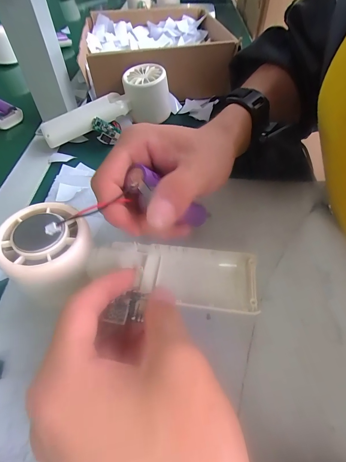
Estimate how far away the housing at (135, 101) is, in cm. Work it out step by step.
Edge pixels: (40, 125), (169, 95)
Physical size ~ 16.4 cm
Apparent size = sqrt((169 - 40)**2 + (125 - 95)**2) = 132 px
Focal length ~ 260 px
Distance from the camera = focal length * physical size / apparent size = 260 * 16.4 / 132 = 32.3 cm
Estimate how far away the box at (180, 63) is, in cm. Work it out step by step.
Edge pixels: (80, 41), (240, 47)
Physical size ~ 25.8 cm
Apparent size = sqrt((240 - 80)**2 + (47 - 41)**2) = 160 px
Distance from the camera = focal length * physical size / apparent size = 260 * 25.8 / 160 = 41.9 cm
